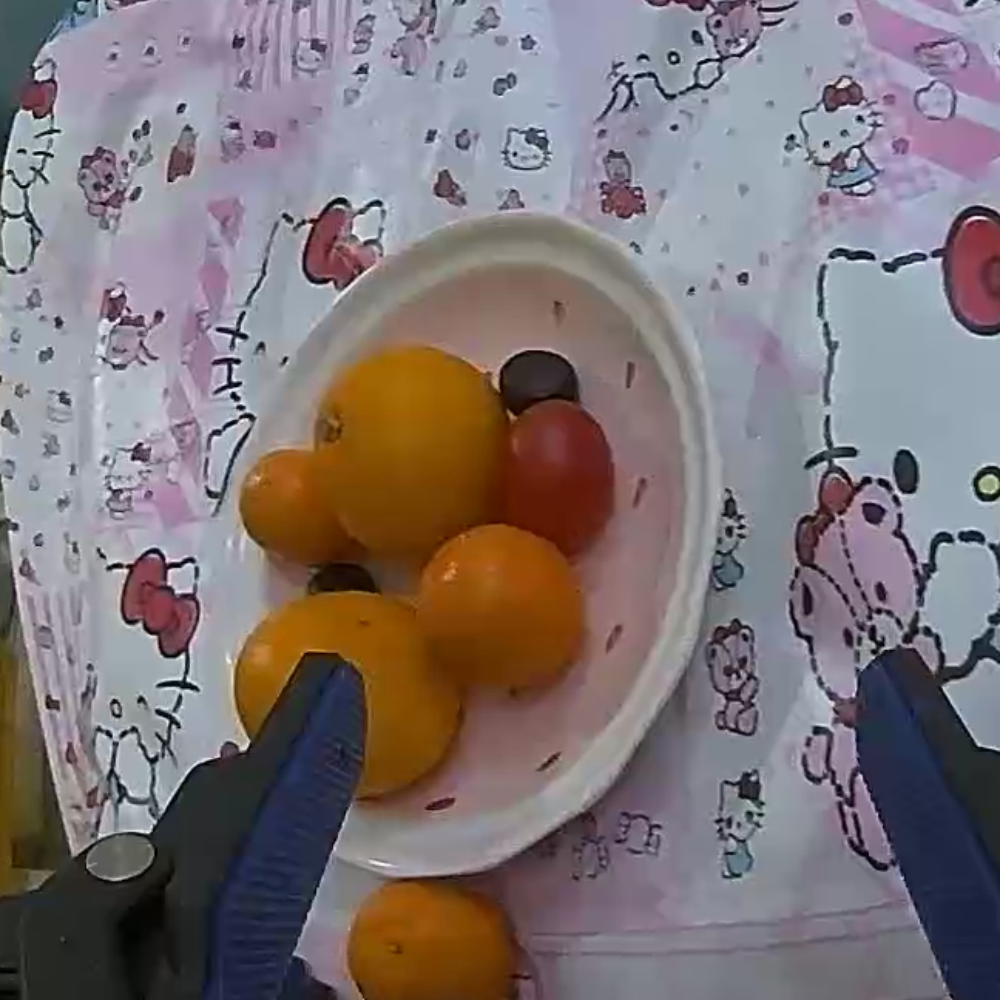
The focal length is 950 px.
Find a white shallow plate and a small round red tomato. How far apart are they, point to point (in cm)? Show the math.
White shallow plate: pixel (488, 287), depth: about 29.9 cm
Small round red tomato: pixel (556, 482), depth: about 25.1 cm
Difference across the image: about 6.4 cm
Depth difference = 29.9 - 25.1 = 4.8 cm
Straight-line distance = sqrt(difference across the image^2 + depth difference^2) = sqrt(6.4^2 + 4.8^2) = 8.0 cm
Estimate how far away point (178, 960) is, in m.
0.065
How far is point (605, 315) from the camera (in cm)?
26.8
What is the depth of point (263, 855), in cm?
8.1
